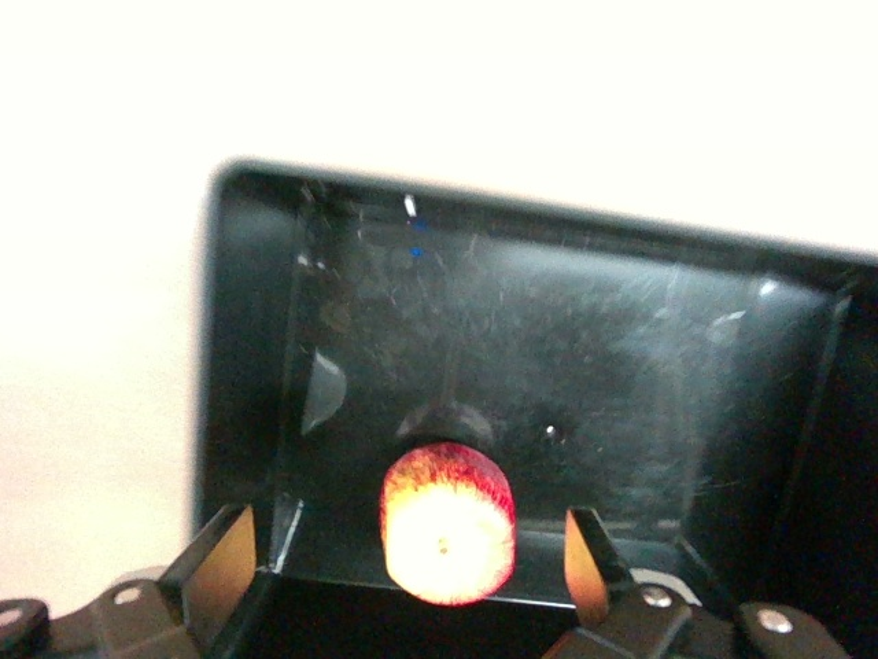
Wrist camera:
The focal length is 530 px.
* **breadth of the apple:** 2.5 in.
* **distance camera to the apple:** 9.5 in.
